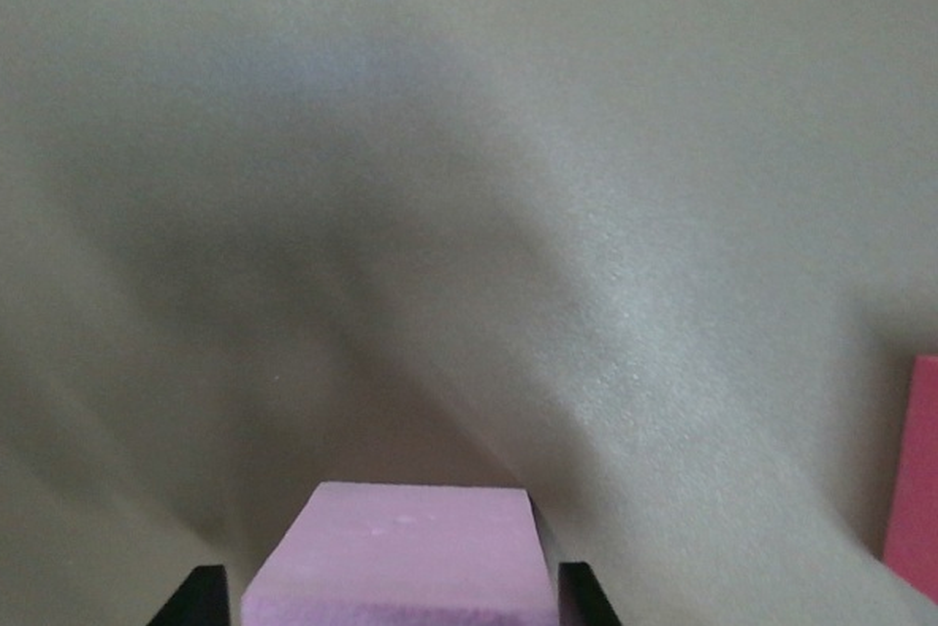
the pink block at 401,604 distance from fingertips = 5.7 cm
